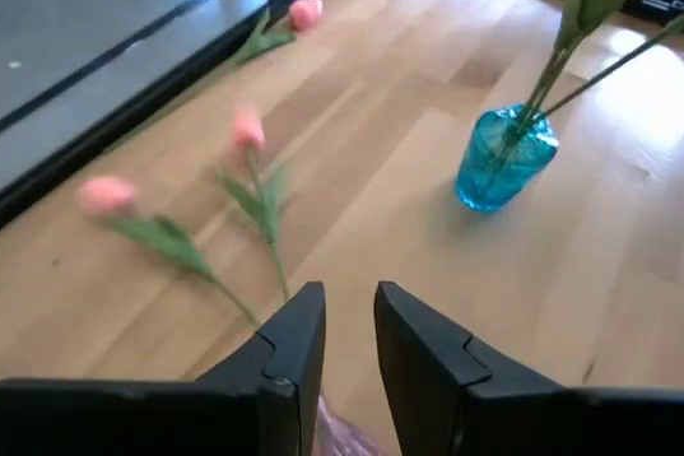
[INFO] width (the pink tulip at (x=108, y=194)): 2 in
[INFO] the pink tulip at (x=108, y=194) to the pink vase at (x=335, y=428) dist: 12 in
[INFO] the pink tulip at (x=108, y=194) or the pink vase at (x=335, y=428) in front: the pink vase
